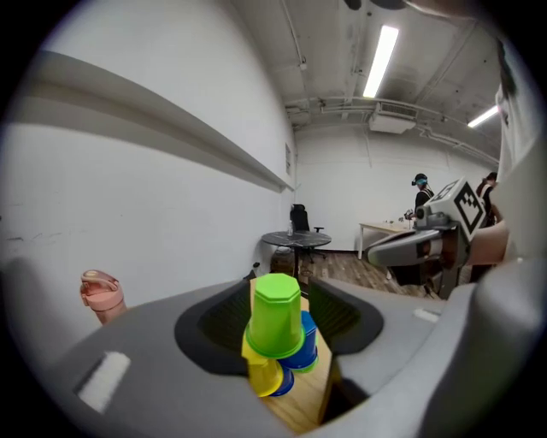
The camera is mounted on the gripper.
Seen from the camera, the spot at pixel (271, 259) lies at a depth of 6.2 ft.
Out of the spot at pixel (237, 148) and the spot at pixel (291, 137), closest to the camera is the spot at pixel (237, 148).
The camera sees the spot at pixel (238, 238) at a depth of 3.7 ft.
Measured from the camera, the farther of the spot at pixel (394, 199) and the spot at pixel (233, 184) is the spot at pixel (394, 199).
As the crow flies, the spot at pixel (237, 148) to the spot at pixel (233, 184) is 1.0 ft.
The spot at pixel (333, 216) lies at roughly 8.8 ft from the camera.
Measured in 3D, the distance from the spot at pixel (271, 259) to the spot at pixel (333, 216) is 5.6 ft.
